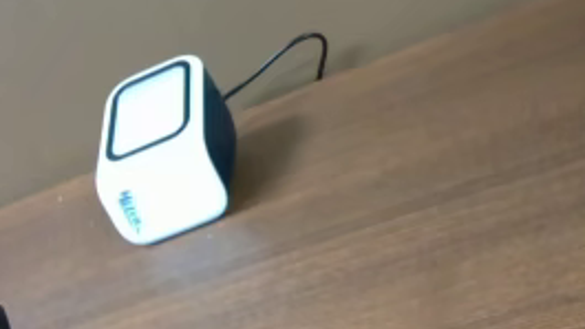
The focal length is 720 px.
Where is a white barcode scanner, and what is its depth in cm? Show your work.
Location: (168, 122)
Opposite edges: (96, 178), (233, 123)
Span in the image = √((233 - 96)² + (178 - 123)²) = 148 px
Physical span ≈ 10.8 cm
Distance = focal length · physical span / span in the image = 720 · 10.8 / 148 = 52.5 cm
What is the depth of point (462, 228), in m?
0.394
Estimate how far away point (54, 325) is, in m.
0.488
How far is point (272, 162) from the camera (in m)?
0.555
